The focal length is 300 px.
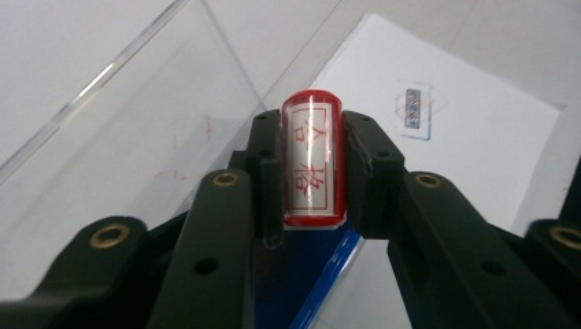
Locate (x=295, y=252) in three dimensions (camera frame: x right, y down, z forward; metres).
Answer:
(0.003, 0.048, 0.162)

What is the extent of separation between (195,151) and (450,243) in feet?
0.544

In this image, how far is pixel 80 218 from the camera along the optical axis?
0.583 ft

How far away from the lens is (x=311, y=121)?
0.105 m

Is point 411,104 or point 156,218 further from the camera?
point 411,104

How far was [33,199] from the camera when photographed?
0.593ft

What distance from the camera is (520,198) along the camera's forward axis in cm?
18.6

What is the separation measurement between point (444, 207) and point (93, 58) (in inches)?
9.70

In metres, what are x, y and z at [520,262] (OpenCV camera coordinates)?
(0.042, 0.018, 0.054)

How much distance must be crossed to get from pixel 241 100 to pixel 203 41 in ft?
0.192

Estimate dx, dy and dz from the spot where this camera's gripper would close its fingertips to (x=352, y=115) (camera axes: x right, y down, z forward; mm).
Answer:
(18, -14, 3)

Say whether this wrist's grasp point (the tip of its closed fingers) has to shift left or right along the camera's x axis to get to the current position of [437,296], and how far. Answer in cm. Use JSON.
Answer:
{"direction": "right", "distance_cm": 2.5}

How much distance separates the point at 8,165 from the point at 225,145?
0.136 metres

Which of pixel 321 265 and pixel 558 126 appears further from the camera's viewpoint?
pixel 558 126

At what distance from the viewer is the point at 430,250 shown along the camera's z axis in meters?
0.062

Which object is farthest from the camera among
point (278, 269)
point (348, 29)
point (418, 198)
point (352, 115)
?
point (348, 29)

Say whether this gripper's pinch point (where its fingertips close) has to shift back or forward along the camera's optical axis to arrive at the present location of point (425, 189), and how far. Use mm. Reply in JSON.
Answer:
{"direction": "back", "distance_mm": 32}

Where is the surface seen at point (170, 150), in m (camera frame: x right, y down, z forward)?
(-0.078, -0.010, 0.193)

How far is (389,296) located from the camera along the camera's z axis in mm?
168

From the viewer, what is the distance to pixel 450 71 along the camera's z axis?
0.213 meters

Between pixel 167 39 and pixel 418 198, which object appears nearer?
pixel 418 198

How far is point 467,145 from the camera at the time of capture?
196 millimetres

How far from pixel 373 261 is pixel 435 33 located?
0.177 meters

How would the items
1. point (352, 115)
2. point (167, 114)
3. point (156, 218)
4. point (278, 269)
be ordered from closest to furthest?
point (352, 115) → point (278, 269) → point (156, 218) → point (167, 114)

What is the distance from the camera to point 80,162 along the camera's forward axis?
0.620ft

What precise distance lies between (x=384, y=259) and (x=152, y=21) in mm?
236

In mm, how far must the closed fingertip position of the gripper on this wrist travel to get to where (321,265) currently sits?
79
